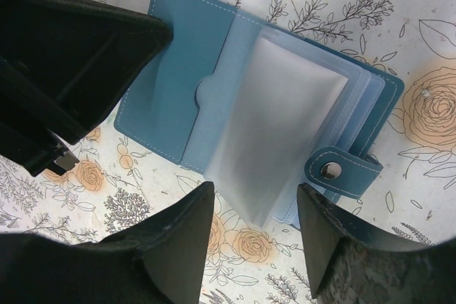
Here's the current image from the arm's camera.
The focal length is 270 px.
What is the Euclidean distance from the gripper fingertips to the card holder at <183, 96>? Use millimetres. around 79 mm
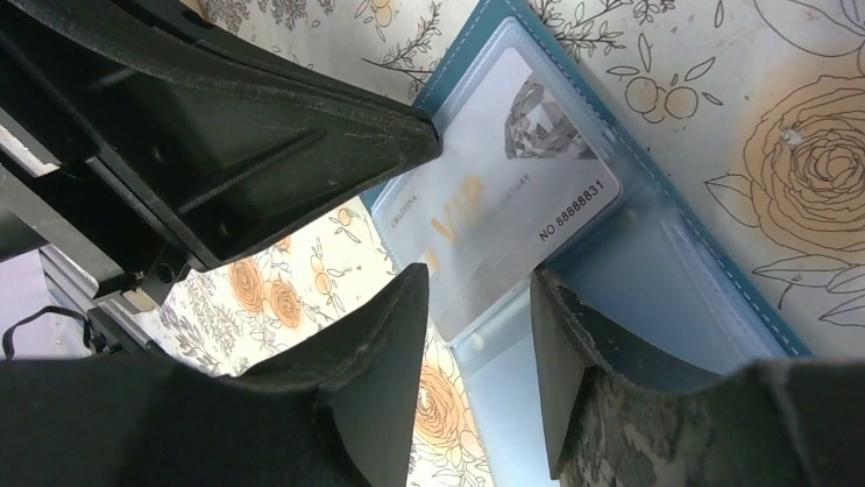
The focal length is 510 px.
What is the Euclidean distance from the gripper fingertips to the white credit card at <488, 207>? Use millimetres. around 21 mm
